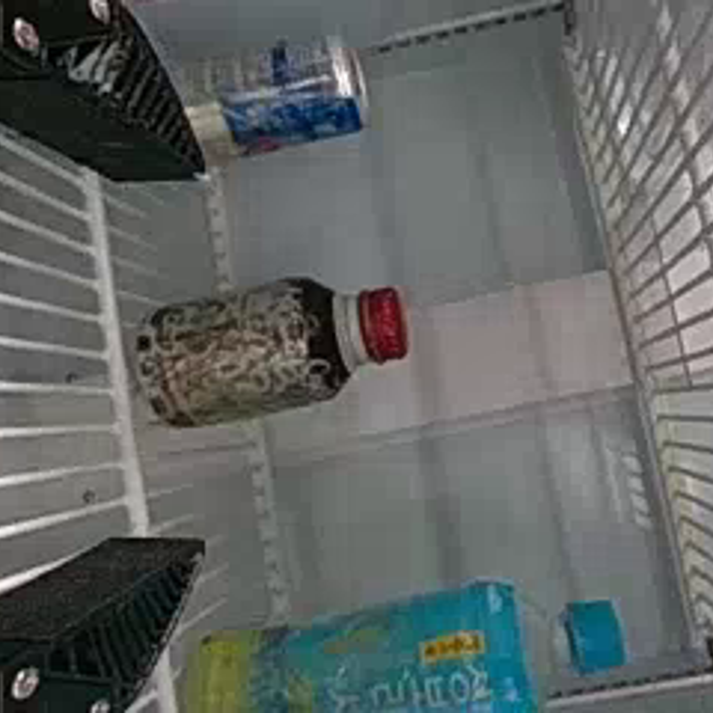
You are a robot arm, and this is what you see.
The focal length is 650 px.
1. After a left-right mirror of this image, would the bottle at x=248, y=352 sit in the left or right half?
Right.
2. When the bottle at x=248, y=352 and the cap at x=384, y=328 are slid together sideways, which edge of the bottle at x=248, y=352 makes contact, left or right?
Right.
